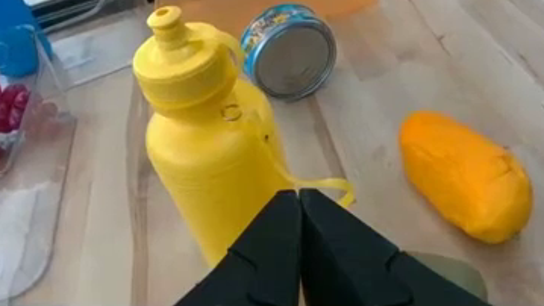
Gripper pointing at the blue tuna can located at (287,55) with under 2.6 centimeters of offset from its axis?
no

How far in front of the end effector tip, along its axis, is the yellow bottle located at (205,132)? Tell me briefly.
13.1 centimeters along the approach axis.

would 20 centimeters of forward travel leave the gripper short of the blue tuna can located at (287,55)
yes

Lateral offset direction of the yellow bottle located at (205,132) relative to the TCP: left or right? Tell me briefly.
Left for the yellow bottle located at (205,132).

